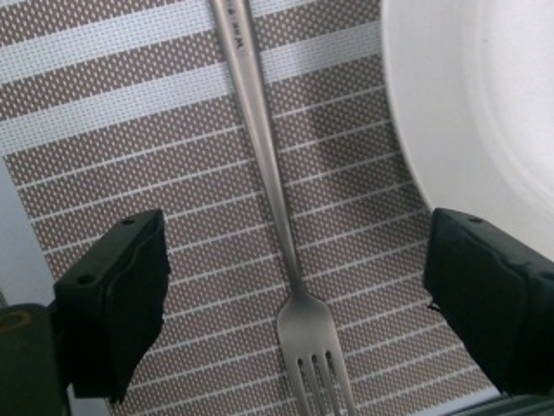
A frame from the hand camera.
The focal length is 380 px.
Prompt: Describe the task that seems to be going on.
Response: Possibly picking up or placing a fork.

Prompt: Between point (366, 390) and the plate seen at (521, 113), what's the distance?
Response: 5.1 inches

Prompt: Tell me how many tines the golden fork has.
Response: The fork is silver, not golden; it has four tines.

Prompt: Measure point (302, 281) to the brown-and-white striped placemat seen at (115, 113), straight line.
Response: 3.7 inches

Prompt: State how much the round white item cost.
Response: Can't tell from the photo.

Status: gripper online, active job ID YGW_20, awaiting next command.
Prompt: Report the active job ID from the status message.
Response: YGW_20

Prompt: If I'm looking through this camera, how far away is point (89, 231)?
Response: 5.4 inches

